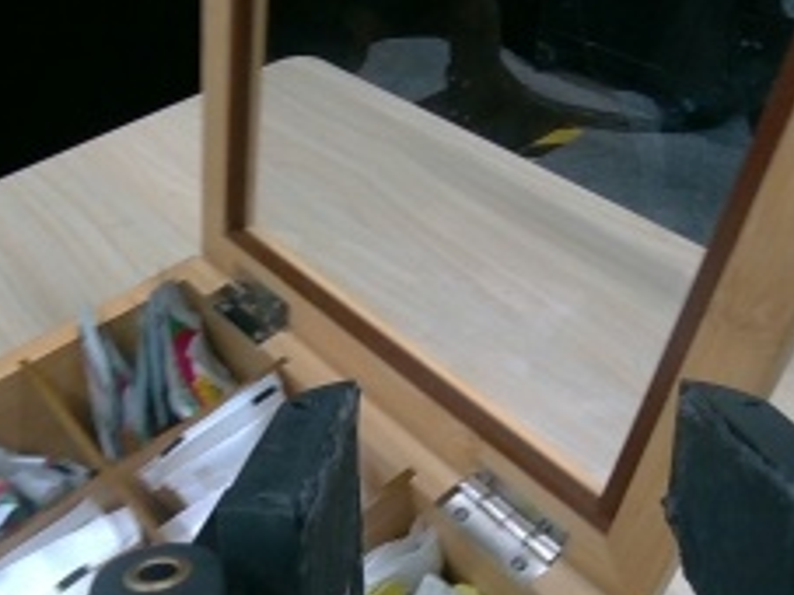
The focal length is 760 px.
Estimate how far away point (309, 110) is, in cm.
25.5
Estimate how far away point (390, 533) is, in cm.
24.4
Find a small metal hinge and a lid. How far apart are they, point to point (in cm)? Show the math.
Small metal hinge: at (508, 530), depth ≈ 22.6 cm
Lid: at (540, 306), depth ≈ 21.2 cm
Offset across the image ≈ 6.6 cm
Depth offset = 22.6 − 21.2 = 1.4 cm
Distance = √(offset across the image² + depth offset²) = √(6.6² + 1.4²) = 6.7 cm
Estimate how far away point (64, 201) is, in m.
0.484
